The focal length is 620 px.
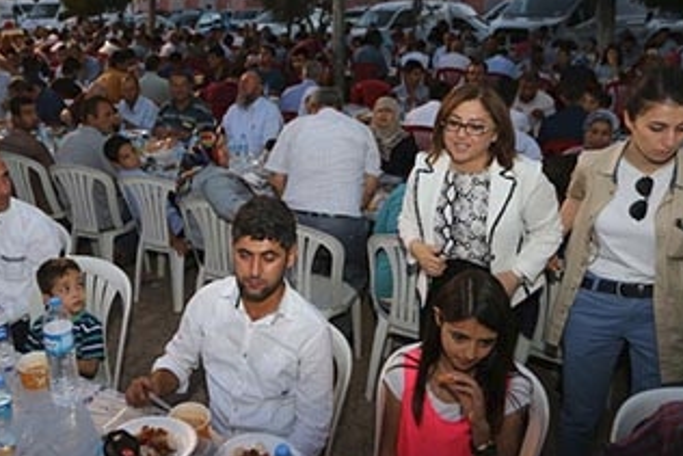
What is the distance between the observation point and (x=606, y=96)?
7946 mm

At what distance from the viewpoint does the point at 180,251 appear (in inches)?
196

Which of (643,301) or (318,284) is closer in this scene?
(643,301)

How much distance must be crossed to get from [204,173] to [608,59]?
9.07m

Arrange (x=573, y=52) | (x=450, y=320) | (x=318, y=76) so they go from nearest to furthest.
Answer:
(x=450, y=320), (x=318, y=76), (x=573, y=52)

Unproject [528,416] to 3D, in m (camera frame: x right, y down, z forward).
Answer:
(0.65, 0.67, 2.42)

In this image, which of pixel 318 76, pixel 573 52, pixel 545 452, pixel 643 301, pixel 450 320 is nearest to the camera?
pixel 450 320

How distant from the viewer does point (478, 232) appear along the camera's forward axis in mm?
3121

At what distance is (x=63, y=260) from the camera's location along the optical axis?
10.5 feet

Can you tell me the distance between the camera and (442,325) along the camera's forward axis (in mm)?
2226

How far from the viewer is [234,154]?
6337 millimetres

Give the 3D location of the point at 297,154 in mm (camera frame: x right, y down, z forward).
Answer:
(-342, -538, 4472)

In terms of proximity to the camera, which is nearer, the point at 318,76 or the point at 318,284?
the point at 318,284

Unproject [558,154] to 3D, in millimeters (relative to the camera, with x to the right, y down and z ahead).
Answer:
(1863, -667, 5840)

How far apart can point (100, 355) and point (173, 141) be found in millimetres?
3636

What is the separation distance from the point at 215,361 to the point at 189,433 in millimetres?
575

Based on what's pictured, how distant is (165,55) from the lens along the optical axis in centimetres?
1124

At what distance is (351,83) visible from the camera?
1108 centimetres

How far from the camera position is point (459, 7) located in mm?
23036

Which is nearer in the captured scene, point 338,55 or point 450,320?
point 450,320

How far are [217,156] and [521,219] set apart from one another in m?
3.61

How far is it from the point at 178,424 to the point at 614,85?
8761mm

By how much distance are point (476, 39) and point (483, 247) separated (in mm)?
16882
